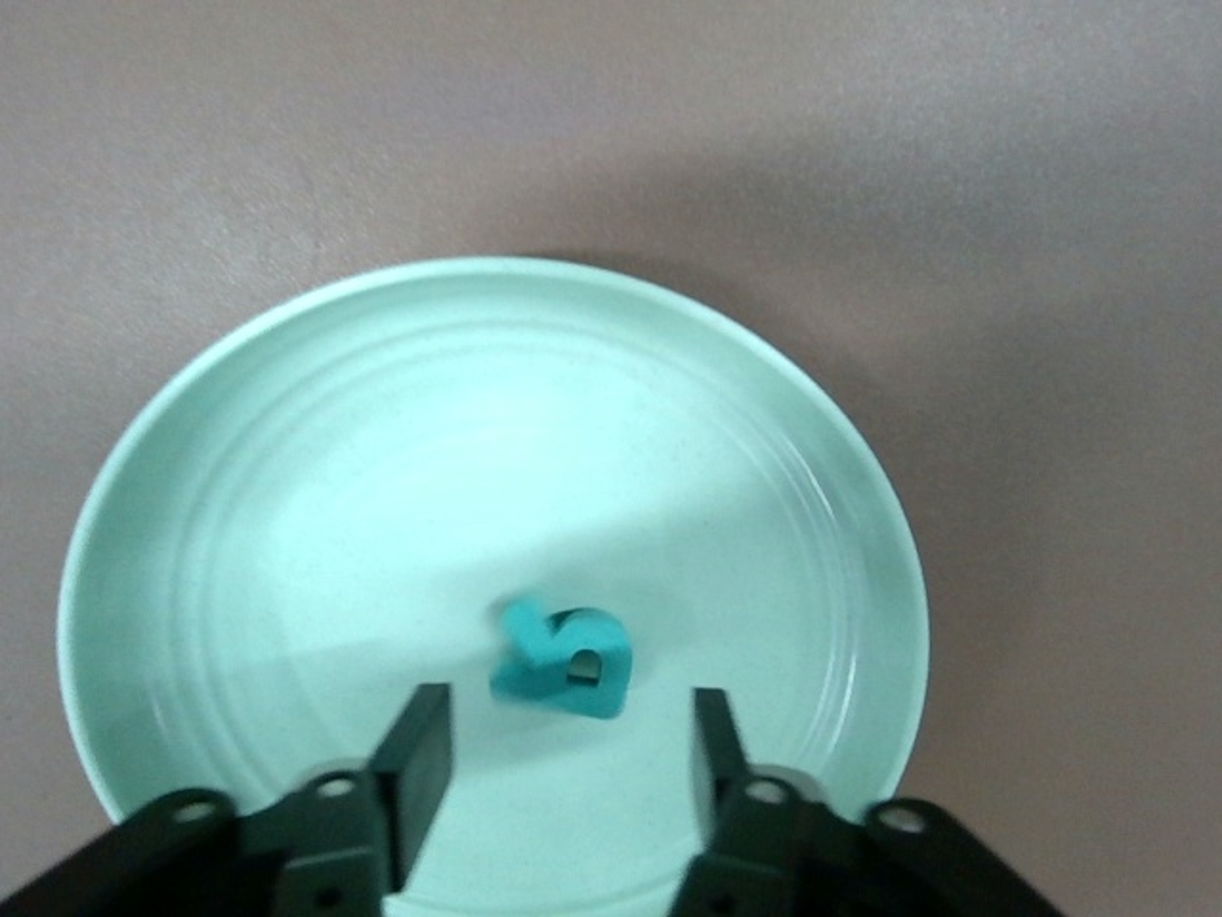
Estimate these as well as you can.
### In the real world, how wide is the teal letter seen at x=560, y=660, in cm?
3.4 cm

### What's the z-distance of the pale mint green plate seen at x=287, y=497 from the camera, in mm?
180 mm

